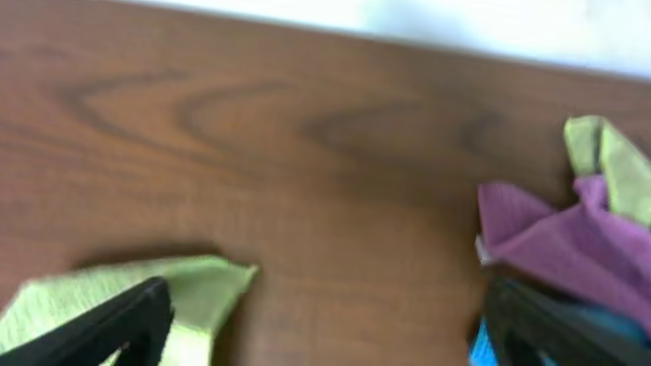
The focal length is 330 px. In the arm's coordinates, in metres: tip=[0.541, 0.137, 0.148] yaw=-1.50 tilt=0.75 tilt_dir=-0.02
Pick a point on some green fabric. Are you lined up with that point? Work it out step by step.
Green fabric: pixel (209, 281)
Going straight down, the gripper lands at: (305, 296)
Gap right in the image ≈ -0.069 m
Gap up in the image ≈ 0.010 m
Image right, in the arm's axes = (cos(yaw), sin(yaw)) = (cos(-1.50), sin(-1.50)) = (0.071, -0.997)
Image up, in the arm's axes = (-sin(yaw), cos(yaw)) = (0.997, 0.071)
Move = gap right · image right + gap up · image up = -0.069 · (0.071, -0.997) + 0.010 · (0.997, 0.071) = (0.005, 0.070) m
Goal = tip + move = (0.541, 0.137) + (0.005, 0.070) = (0.546, 0.207) m
Distance to move = √(0.005² + 0.070²) = 0.070 m
Lined up (within 0.02 m)? 0.070 ≥ 0.02, so no
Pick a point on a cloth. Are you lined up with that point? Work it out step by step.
Cloth: pixel (580, 247)
Going straight down, the gripper lands at: (305, 296)
Gap right in the image ≈ 0.195 m
Gap up in the image ≈ 0.034 m
Image right, in the arm's axes = (cos(yaw), sin(yaw)) = (cos(-1.50), sin(-1.50)) = (0.071, -0.997)
Image up, in the arm's axes = (-sin(yaw), cos(yaw)) = (0.997, 0.071)
Move = gap right · image right + gap up · image up = 0.195 · (0.071, -0.997) + 0.034 · (0.997, 0.071) = (0.048, -0.192) m
Goal = tip + move = (0.541, 0.137) + (0.048, -0.192) = (0.589, -0.055) m
Distance to move = √(0.048² + (-0.192)²) = 0.198 m
Lined up (within 0.02 m)? 0.198 ≥ 0.02, so no
